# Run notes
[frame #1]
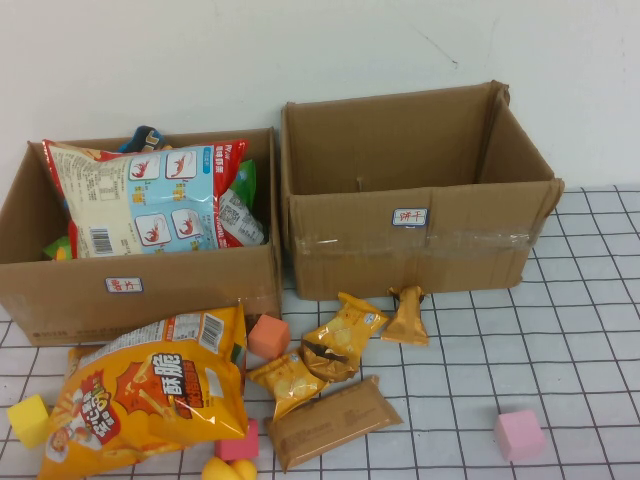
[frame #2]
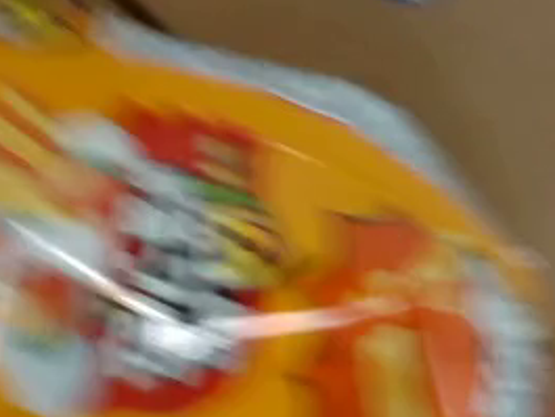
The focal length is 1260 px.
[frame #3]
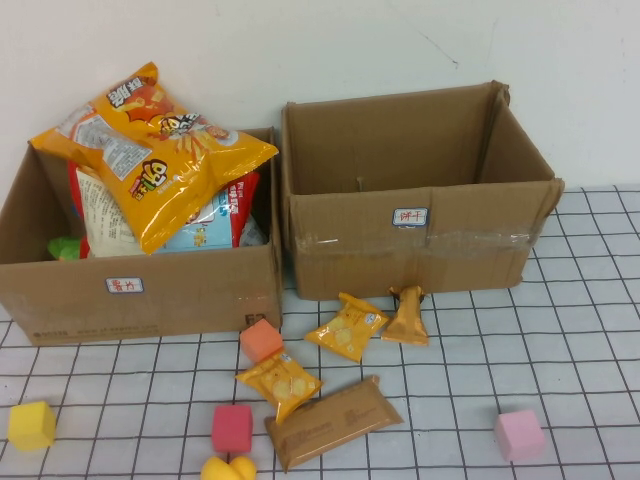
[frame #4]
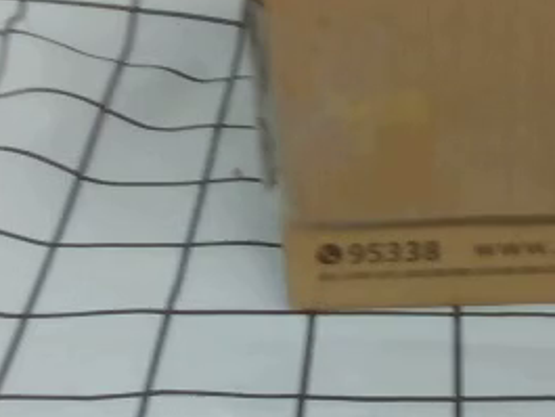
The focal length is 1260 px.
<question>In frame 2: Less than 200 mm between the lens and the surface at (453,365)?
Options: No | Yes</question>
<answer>No</answer>
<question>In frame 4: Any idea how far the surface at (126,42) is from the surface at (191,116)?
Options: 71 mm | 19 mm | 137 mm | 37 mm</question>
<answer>71 mm</answer>
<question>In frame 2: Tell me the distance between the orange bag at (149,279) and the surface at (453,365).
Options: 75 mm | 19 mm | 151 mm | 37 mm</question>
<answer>75 mm</answer>
